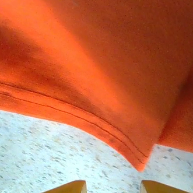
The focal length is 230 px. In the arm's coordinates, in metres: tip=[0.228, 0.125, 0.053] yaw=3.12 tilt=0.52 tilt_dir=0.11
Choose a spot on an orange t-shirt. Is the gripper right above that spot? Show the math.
Orange t-shirt: pixel (97, 35)
Spot straight below the gripper: (146, 143)
Error right in the image ≈ -0.027 m
Error up in the image ≈ 0.053 m
Image right, in the arm's axes = (cos(yaw), sin(yaw)) = (cos(3.12), sin(3.12)) = (-1.000, 0.022)
Image up, in the arm's axes = (-sin(yaw), cos(yaw)) = (-0.022, -1.000)
Move = error right × image right + error up × image up = -0.027 × (-1.000, 0.022) + 0.053 × (-0.022, -1.000) = (0.026, -0.054) m
Goal = tip + move = (0.228, 0.125) + (0.026, -0.054) = (0.254, 0.071) m
Distance to move = √(0.026² + (-0.054)²) = 0.060 m
Lined up (within 0.02 m)? 0.060 ≥ 0.02, so no
